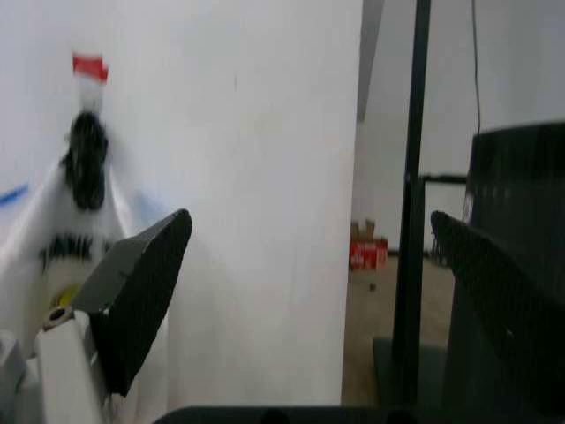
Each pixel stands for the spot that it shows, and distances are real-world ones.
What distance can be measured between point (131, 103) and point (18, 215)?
0.729 feet

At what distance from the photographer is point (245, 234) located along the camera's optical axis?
57.6cm

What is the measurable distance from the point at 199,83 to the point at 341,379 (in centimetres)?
55.1

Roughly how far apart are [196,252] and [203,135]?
171 mm

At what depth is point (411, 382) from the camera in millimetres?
885

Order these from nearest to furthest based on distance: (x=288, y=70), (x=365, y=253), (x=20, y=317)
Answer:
1. (x=20, y=317)
2. (x=288, y=70)
3. (x=365, y=253)

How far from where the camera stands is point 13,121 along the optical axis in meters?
0.506

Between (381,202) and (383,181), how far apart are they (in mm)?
146

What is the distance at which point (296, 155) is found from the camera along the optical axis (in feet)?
1.900

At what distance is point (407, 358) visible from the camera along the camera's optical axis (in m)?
0.891

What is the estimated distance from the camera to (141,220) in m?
0.498

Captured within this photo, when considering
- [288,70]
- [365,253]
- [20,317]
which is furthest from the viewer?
[365,253]

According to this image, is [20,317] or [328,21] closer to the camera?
[20,317]

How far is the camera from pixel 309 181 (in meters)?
0.587

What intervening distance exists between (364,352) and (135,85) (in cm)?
117.4

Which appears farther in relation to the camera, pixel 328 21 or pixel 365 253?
pixel 365 253

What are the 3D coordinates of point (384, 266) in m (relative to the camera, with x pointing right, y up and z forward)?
(0.918, -0.328, 2.459)

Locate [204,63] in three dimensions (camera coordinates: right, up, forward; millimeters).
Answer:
(-139, 216, 541)

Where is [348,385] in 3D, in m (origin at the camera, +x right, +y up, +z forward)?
(0.259, -0.468, 1.048)

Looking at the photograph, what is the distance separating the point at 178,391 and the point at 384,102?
2.419 metres

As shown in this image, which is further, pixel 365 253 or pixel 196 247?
pixel 365 253

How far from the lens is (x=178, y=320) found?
57.1cm

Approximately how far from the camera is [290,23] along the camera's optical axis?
558 millimetres
